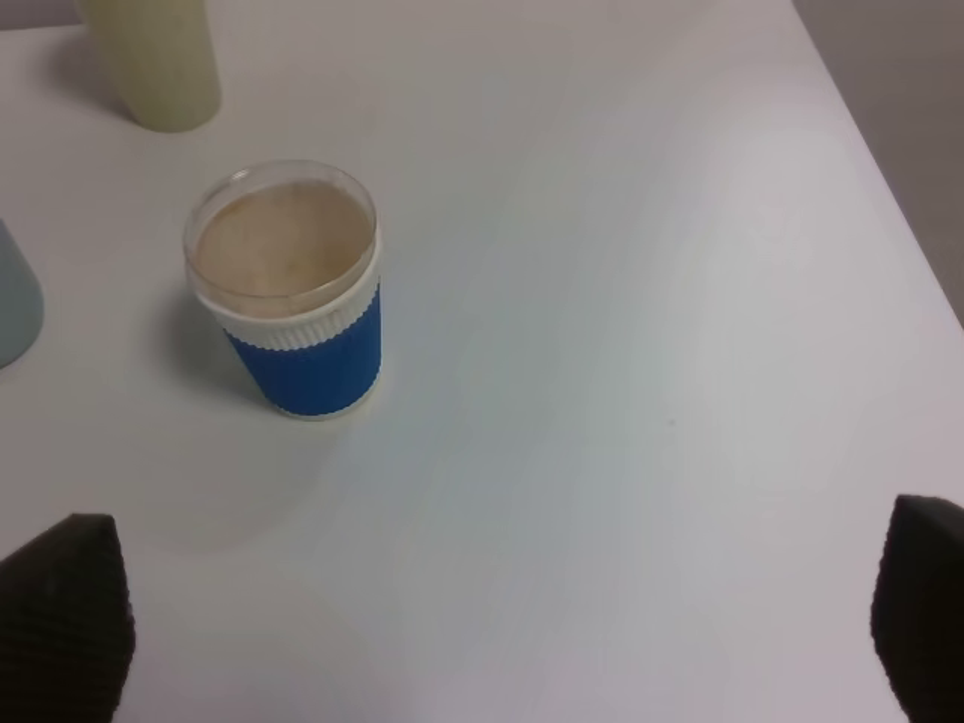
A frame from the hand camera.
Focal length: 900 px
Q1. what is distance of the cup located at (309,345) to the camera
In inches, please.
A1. The distance from the camera to the cup located at (309,345) is 13.6 in.

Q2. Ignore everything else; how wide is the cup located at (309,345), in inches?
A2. The width of the cup located at (309,345) is 2.7 in.

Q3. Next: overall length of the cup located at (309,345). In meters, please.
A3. From one end to the other, the cup located at (309,345) is roughly 0.105 m.

